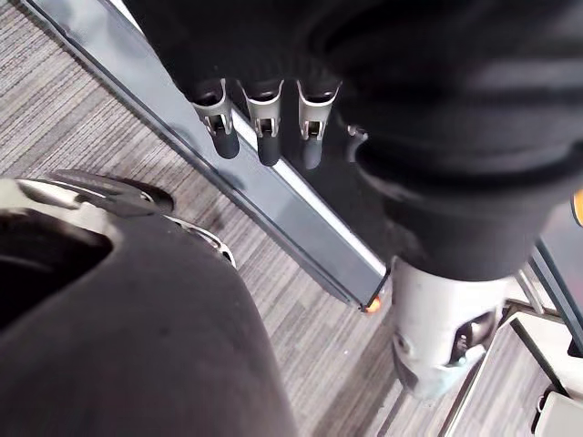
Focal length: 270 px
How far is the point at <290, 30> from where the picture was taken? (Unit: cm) Depth: 6.5 centimetres.
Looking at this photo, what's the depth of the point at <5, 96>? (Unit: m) Roughly 0.455 metres.
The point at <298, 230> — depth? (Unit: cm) Maybe 53.4 centimetres.
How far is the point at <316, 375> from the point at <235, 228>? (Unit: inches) The distance is about 17.2 inches.
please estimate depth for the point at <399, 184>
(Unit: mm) Maybe 65 millimetres.
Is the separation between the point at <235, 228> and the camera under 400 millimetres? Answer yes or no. no
